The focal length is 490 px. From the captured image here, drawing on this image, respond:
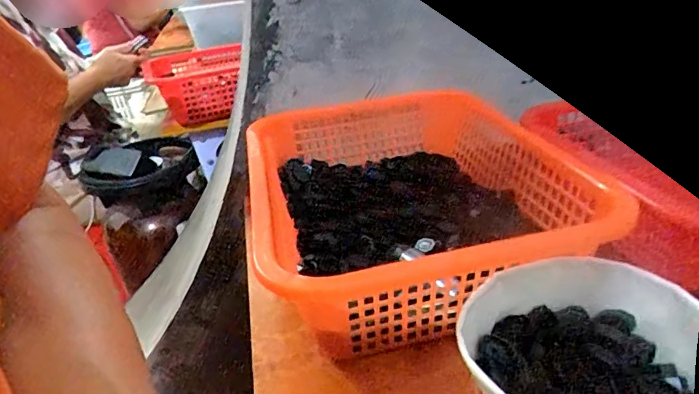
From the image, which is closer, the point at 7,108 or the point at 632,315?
the point at 7,108

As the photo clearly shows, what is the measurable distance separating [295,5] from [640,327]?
15.77 inches

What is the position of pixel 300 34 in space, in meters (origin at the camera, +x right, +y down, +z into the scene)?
(-0.055, -0.182, 0.544)

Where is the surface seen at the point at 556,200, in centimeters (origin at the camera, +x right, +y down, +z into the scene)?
(15.9, 0.3, 37.4)

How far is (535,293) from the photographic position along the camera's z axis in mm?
305

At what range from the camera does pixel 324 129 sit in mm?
548

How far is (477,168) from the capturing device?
487 millimetres

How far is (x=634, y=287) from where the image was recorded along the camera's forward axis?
290 mm

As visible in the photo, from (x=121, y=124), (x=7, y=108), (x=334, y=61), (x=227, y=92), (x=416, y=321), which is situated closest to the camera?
(x=7, y=108)

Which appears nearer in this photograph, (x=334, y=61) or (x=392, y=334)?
(x=392, y=334)

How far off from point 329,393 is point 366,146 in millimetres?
319

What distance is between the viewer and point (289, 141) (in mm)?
551

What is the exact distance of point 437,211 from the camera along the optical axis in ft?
1.60

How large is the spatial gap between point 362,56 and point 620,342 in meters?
0.32

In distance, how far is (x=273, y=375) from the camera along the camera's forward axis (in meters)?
0.33

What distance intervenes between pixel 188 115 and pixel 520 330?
2.322ft

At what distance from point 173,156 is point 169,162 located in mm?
16

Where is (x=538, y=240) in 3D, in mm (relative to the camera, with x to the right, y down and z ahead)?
(112, 26, 287)

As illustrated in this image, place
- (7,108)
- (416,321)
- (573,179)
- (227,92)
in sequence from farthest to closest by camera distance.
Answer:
(227,92)
(573,179)
(416,321)
(7,108)

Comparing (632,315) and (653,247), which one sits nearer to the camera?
(632,315)

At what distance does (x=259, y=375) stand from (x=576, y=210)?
250 millimetres

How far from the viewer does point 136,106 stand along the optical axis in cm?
148.6

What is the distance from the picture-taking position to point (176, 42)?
1859 mm
